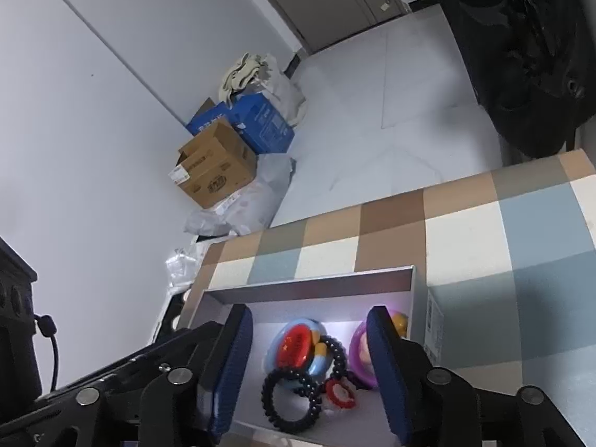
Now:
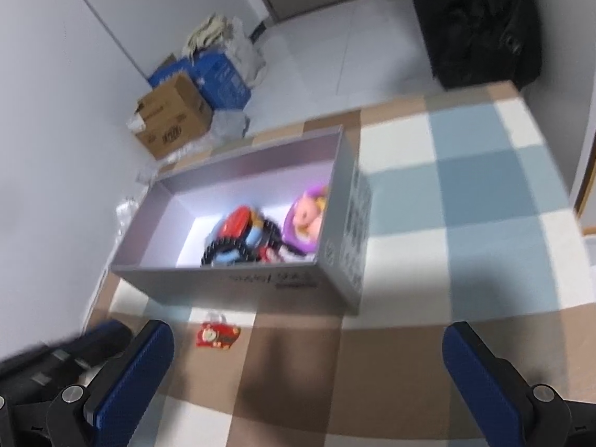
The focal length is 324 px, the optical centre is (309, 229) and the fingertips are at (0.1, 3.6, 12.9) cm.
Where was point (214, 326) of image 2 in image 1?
out of view
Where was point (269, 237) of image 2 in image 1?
[333, 364]
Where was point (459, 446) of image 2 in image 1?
out of view
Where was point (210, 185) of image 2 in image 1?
[266, 300]
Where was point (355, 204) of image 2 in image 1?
[429, 349]
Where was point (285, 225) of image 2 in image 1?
[351, 352]
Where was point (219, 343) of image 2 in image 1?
out of view
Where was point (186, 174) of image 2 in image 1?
[238, 290]
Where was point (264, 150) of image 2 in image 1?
[326, 279]
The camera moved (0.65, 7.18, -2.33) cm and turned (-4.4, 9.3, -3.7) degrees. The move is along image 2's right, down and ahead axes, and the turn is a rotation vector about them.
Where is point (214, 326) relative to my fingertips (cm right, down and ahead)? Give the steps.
Match in image 1: out of view, so can't triangulate
Depth by eye ~ 20.2 cm
Right of the camera ~ -6.4 cm
Down from the camera ~ 6.4 cm
Offset = (right, down, depth) - fingertips = (-6.4, 6.4, 20.2) - (0.1, 3.6, 12.9) = (-6.5, 2.8, 7.3) cm
Between the fingers? no
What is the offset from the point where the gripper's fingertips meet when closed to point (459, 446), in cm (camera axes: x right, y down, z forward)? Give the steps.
Match in image 1: out of view, so can't triangulate
Depth by eye ~ 11.7 cm
Right of the camera ~ 7.2 cm
Down from the camera ~ 10.4 cm
Offset = (right, down, depth) - fingertips = (7.2, 10.4, 11.7) - (0.1, 3.6, 12.9) = (7.1, 6.8, -1.2) cm
Between the fingers? no
